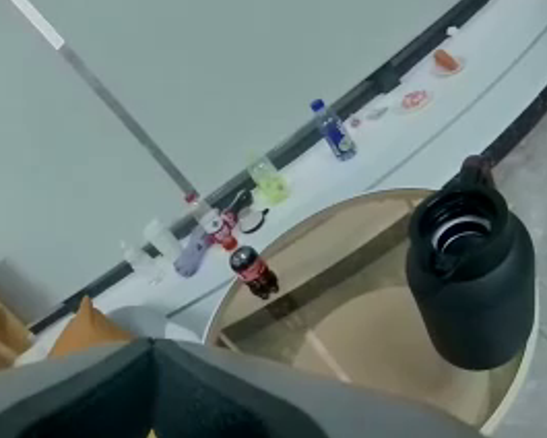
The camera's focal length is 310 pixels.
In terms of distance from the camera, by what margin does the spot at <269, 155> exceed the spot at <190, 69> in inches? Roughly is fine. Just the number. 8
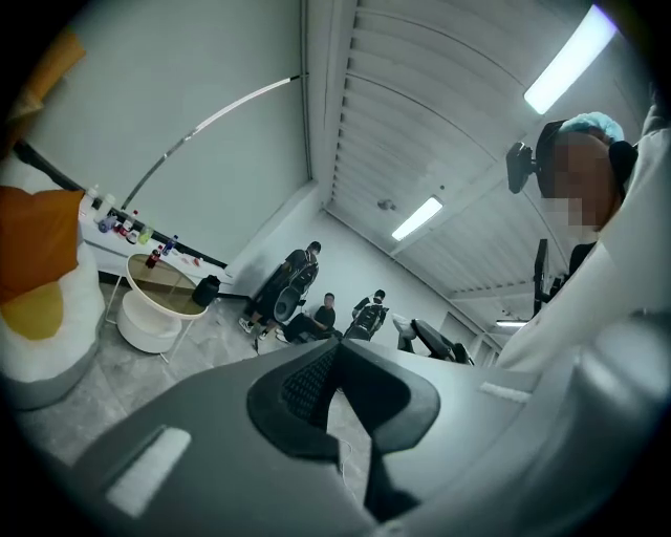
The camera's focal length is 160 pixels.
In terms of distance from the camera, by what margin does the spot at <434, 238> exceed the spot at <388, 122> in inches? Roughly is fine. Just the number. 44
